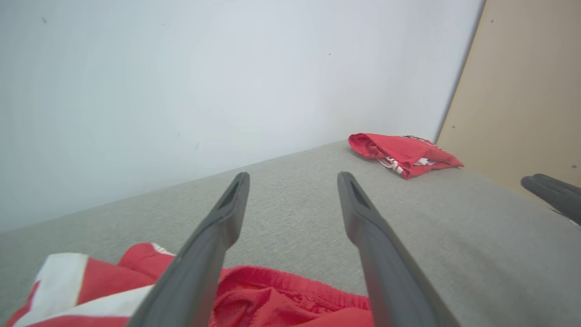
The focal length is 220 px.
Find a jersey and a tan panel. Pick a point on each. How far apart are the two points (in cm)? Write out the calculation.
Jersey: pixel (404, 152), depth ≈ 43.0 cm
Tan panel: pixel (526, 91), depth ≈ 82.8 cm
Gap in the image plane ≈ 77.2 cm
Depth gap = 82.8 - 43.0 = 39.8 cm
Straight-line distance = √(gap in the image plane² + depth gap²) = √(77.2² + 39.8²) = 86.9 cm
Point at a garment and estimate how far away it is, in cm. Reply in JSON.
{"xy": [272, 299], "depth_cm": 15.5}
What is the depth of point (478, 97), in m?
0.993
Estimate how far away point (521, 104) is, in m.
0.852
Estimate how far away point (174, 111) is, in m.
0.451
